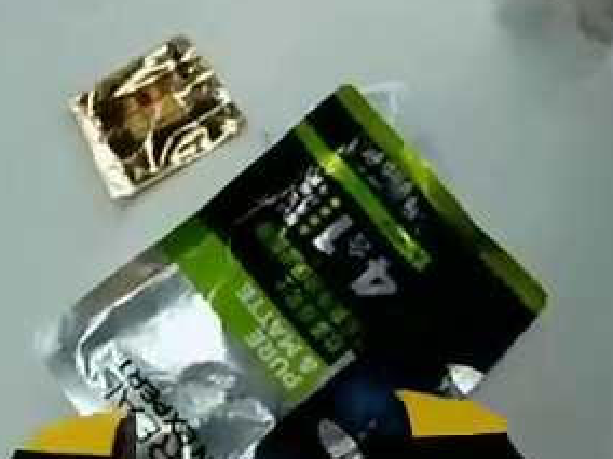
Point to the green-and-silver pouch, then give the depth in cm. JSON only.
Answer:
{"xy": [288, 324], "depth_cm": 15.9}

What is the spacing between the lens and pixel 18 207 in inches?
6.70

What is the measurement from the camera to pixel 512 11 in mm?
211

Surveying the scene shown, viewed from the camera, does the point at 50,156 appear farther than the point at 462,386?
Yes

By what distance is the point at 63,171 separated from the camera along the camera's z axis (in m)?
0.176

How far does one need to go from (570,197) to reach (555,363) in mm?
72

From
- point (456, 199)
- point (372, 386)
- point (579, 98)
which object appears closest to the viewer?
point (372, 386)

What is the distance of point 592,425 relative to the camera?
0.493ft

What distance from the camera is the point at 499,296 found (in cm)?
16.3

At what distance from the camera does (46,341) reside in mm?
152

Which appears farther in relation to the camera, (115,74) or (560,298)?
(115,74)

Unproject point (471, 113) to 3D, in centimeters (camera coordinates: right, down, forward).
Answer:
(7.5, -5.0, 19.0)

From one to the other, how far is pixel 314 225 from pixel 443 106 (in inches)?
3.16

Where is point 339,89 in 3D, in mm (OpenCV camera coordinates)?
(15, -58, 184)

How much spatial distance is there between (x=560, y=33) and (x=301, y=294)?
0.651 ft

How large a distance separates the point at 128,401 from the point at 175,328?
3.3cm

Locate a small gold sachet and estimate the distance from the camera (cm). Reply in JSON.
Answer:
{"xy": [158, 117], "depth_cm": 18.3}

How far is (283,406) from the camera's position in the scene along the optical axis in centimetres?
15.0

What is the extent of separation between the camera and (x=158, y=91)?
187mm
